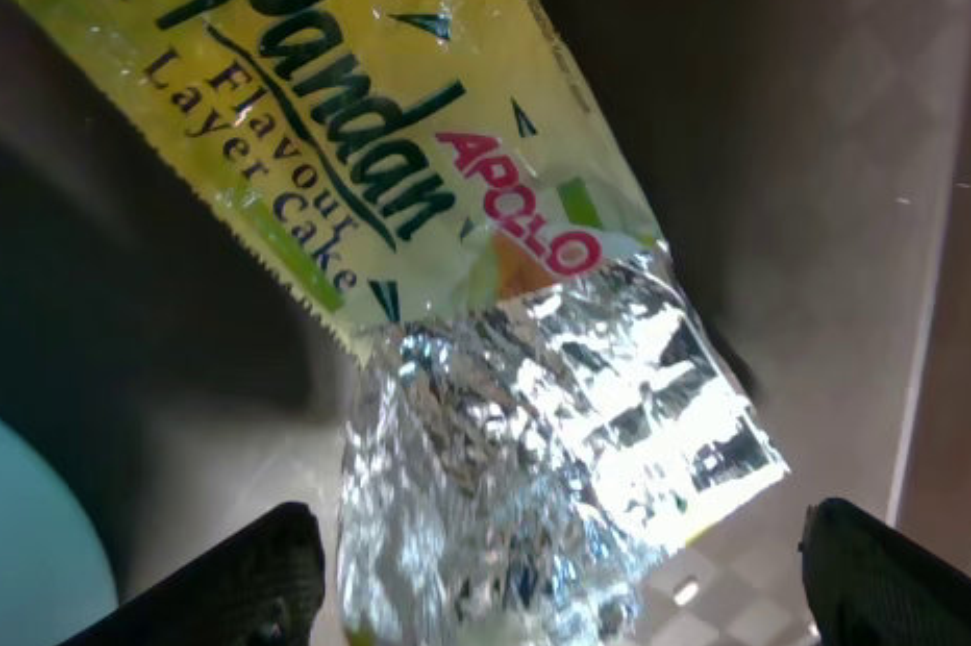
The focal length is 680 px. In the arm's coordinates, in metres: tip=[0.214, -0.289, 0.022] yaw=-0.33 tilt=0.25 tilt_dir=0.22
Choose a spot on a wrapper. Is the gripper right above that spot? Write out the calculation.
Wrapper: pixel (328, 57)
Spot straight below the gripper: (519, 438)
Gap right in the picture ≈ -0.026 m
Gap up in the picture ≈ 0.063 m
Picture right, in the arm's axes = (cos(yaw), sin(yaw)) = (cos(-0.33), sin(-0.33)) = (0.946, -0.324)
Picture up, in the arm's axes = (-sin(yaw), cos(yaw)) = (0.324, 0.946)
Move = gap right * picture right + gap up * picture up = -0.026 * (0.946, -0.324) + 0.063 * (0.324, 0.946) = (-0.004, 0.068) m
Target = tip + move = (0.214, -0.289) + (-0.004, 0.068) = (0.210, -0.221) m
Distance to move = sqrt((-0.004)^2 + 0.068^2) = 0.068 m
Lined up (within 0.02 m)? 0.068 >= 0.02, so no
